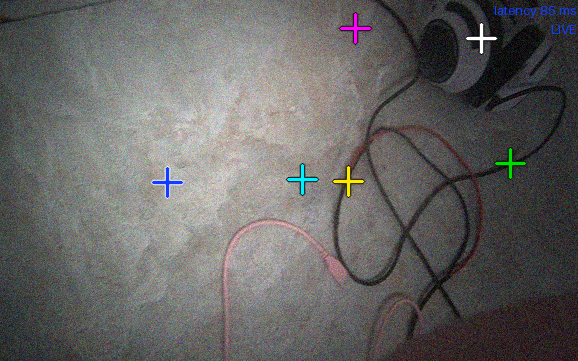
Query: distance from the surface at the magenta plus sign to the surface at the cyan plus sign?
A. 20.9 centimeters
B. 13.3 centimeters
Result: A
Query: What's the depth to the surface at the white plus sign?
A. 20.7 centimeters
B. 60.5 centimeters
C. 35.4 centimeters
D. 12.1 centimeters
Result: C
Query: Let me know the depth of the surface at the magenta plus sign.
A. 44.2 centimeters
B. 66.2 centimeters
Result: A
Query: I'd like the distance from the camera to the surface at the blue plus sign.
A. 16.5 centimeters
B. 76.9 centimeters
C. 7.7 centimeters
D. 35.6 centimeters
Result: D
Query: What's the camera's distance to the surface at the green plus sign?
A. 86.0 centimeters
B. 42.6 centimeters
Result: B
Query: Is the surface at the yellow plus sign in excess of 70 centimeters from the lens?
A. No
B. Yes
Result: A
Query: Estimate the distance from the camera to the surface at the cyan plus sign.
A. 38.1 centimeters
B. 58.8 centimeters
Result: A
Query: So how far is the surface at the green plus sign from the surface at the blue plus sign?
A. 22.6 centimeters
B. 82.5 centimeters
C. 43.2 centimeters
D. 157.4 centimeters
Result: C
